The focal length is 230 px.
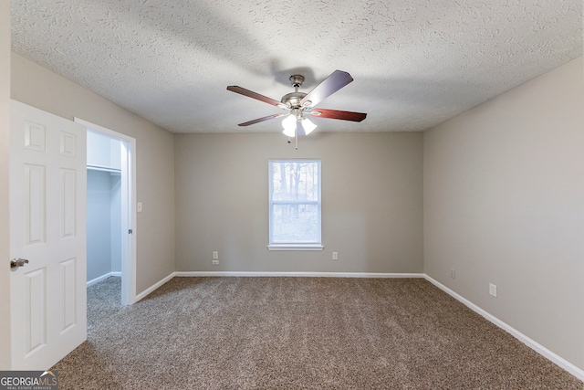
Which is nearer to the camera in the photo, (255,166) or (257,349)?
(257,349)

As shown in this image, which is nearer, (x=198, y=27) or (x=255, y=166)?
(x=198, y=27)

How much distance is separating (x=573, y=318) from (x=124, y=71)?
404 cm

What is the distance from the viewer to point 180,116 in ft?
9.68

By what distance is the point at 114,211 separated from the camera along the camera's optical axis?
3812 mm

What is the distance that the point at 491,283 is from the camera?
243 centimetres

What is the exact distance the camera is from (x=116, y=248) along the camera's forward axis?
3.83m

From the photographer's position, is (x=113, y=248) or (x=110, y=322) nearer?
(x=110, y=322)

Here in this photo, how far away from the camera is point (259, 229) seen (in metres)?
3.80

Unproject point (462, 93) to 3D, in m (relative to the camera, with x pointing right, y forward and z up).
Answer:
(1.72, 2.30, 1.02)

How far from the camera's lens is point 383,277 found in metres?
3.70

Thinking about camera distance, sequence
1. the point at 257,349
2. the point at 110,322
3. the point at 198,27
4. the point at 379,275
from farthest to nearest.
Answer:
the point at 379,275 > the point at 110,322 > the point at 257,349 > the point at 198,27

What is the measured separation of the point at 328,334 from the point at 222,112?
2732 millimetres

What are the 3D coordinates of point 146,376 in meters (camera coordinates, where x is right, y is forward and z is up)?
(-1.09, 1.71, -1.36)

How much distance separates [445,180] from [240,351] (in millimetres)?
3259

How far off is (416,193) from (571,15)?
2.65 meters

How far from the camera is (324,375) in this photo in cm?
171

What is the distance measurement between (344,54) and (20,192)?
2.50m

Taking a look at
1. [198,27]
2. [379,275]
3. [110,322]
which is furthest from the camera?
[379,275]

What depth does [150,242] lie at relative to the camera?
318 cm

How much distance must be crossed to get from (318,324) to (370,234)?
1.85 meters

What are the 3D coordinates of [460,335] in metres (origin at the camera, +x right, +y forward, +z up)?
(1.61, 2.18, -1.34)

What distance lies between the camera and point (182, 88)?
218 cm
